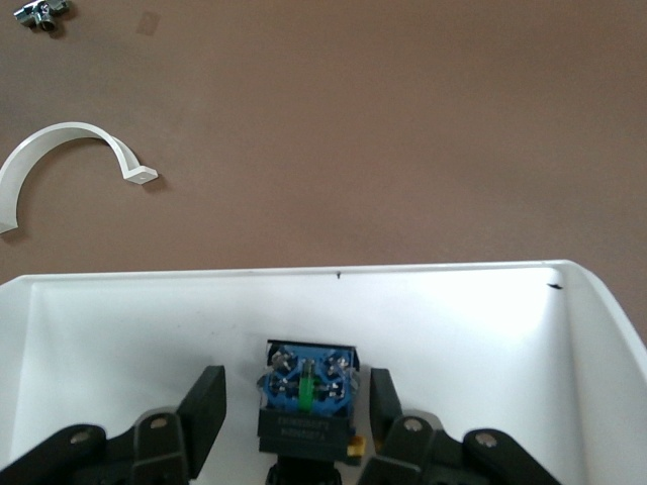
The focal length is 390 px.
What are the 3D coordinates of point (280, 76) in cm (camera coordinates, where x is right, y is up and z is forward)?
(-5.0, 18.5, 43.0)

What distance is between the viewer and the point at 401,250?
383mm

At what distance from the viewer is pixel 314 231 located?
39.7 cm

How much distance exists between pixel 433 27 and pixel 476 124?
4.72 inches

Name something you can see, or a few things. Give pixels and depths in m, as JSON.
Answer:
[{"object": "drawer", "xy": [141, 322], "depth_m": 0.185}]

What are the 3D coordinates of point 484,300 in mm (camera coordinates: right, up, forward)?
(66, -24, 163)

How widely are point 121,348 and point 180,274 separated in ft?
0.156

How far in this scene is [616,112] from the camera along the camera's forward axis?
0.379m

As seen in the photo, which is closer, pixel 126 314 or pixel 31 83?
pixel 126 314

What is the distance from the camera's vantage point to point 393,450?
0.102 metres

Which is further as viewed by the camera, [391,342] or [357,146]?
[357,146]

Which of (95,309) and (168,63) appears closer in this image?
(95,309)

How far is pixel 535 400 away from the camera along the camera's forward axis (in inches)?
6.31

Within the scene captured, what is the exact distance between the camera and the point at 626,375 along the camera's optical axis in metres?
0.129

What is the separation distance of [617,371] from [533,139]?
310 mm

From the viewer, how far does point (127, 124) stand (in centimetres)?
44.5

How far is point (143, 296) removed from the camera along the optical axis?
18.6 cm

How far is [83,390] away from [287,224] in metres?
0.243
